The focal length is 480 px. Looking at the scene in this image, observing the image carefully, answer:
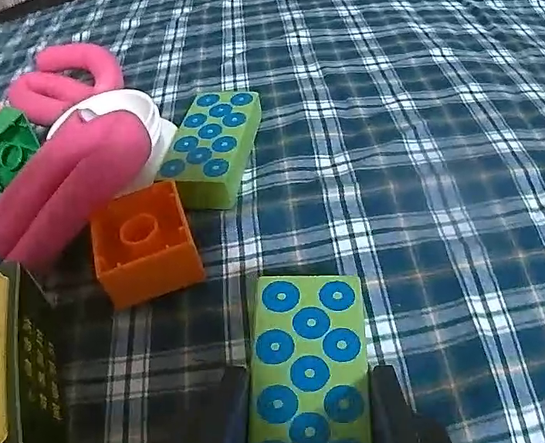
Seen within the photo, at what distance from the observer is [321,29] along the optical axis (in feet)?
0.91

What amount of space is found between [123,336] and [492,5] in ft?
1.06

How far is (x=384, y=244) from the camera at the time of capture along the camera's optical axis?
6.29 inches

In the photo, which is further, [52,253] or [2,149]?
[2,149]

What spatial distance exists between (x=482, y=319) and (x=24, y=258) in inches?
6.01

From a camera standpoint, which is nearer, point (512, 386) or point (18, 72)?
point (512, 386)

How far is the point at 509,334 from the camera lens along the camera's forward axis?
131mm

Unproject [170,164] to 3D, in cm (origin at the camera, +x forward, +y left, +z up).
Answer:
(18.0, 3.9, 2.2)

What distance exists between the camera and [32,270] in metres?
0.15

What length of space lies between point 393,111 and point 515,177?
0.07 metres

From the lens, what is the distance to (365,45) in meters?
0.26

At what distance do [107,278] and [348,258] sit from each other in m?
0.08

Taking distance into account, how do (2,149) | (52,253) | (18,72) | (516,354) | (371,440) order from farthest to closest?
(18,72)
(2,149)
(52,253)
(516,354)
(371,440)

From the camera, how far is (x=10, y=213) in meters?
0.15

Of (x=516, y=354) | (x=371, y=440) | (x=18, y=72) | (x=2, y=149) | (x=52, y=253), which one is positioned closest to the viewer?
(x=371, y=440)

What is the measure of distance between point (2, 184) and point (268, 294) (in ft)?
0.50

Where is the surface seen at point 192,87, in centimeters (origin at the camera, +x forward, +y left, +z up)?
(24.3, 4.3, 7.1)

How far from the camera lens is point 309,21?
28.6 centimetres

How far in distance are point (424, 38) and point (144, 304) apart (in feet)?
0.71

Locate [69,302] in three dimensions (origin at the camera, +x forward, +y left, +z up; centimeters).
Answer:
(15.8, 7.3, -2.8)

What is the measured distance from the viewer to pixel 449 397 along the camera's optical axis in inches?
4.77

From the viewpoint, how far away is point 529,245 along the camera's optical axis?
0.499 feet
